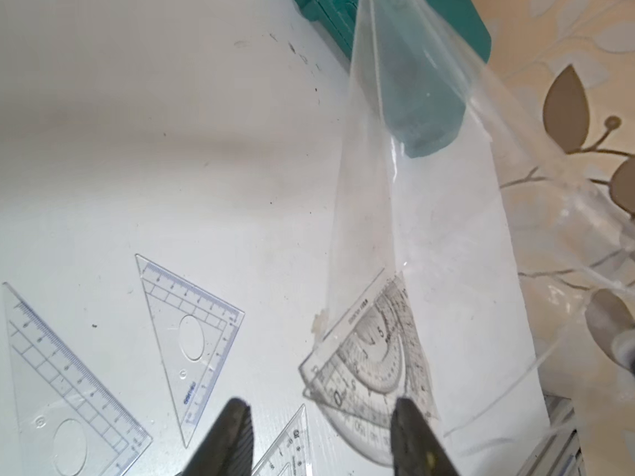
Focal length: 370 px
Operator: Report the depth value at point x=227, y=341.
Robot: Looks like 0.265 m.
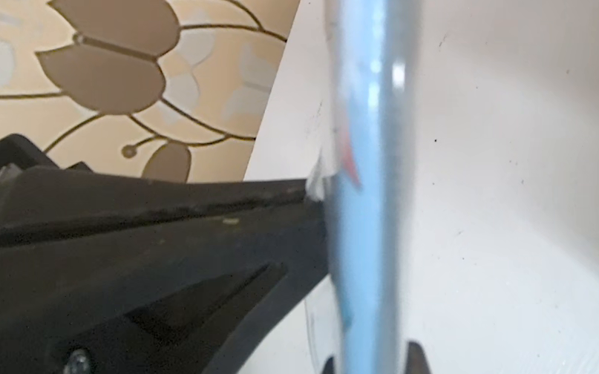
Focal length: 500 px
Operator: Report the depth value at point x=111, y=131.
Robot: Looks like 0.659 m.
